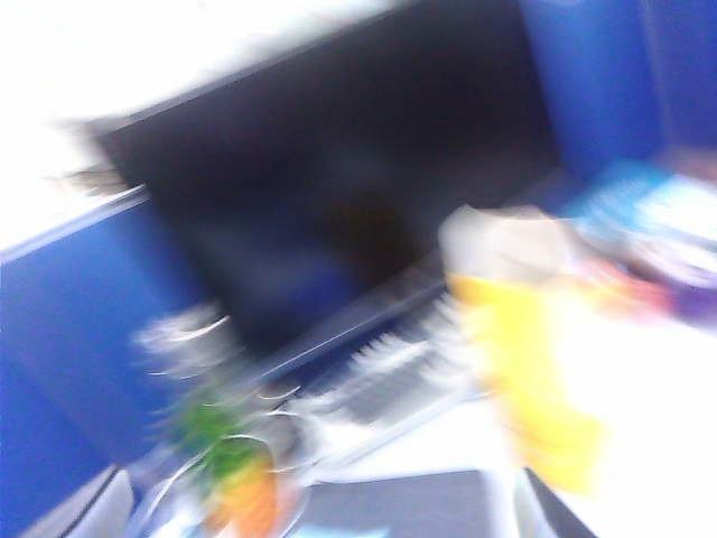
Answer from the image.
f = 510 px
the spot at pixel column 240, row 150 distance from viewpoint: 59.2 centimetres
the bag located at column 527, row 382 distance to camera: 49.3 centimetres
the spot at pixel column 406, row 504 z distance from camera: 60.6 centimetres
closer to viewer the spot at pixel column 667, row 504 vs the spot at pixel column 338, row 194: the spot at pixel column 667, row 504
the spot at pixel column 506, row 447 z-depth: 64.6 centimetres
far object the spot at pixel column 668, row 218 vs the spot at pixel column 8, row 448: the spot at pixel column 668, row 218
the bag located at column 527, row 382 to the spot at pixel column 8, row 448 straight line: 57.0 centimetres
